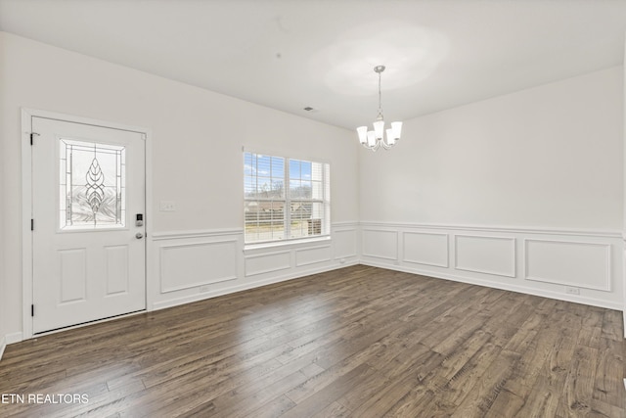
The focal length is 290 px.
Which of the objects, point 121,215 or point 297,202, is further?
point 297,202

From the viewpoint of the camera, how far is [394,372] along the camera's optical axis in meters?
2.16

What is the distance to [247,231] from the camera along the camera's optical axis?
447 centimetres

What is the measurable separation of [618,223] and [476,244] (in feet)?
5.14

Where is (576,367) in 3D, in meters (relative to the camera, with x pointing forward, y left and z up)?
(2.20, -1.98, -1.19)

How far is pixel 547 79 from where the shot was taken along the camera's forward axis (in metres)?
3.68

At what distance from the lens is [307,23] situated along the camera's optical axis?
2498mm

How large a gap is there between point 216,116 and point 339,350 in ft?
10.8

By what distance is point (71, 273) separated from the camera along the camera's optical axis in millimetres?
2961

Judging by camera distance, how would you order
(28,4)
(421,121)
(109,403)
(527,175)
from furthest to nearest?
(421,121)
(527,175)
(28,4)
(109,403)

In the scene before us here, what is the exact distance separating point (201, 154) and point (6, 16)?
200 cm

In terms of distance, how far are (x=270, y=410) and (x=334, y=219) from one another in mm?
4064

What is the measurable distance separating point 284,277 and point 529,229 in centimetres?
364

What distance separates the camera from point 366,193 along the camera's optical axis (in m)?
6.02

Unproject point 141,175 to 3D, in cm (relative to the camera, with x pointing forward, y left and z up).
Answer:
(340, 200, 39)

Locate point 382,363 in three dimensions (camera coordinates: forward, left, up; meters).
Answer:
(2.28, -0.55, -1.20)

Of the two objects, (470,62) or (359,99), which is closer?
(470,62)

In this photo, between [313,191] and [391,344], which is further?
[313,191]

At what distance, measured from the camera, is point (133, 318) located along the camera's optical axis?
3234 millimetres

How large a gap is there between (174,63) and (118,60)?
1.88ft

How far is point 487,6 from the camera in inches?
90.7

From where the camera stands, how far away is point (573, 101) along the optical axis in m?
3.65

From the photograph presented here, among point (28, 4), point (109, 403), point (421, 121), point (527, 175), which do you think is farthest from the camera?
point (421, 121)
